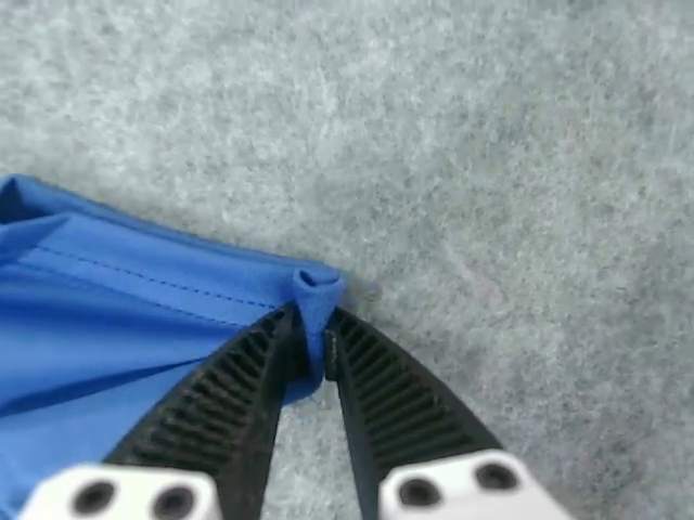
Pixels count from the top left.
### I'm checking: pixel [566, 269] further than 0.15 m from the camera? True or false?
false

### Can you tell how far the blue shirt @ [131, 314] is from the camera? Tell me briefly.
It's roughly 0.118 m from the lens.

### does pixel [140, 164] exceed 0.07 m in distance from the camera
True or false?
true

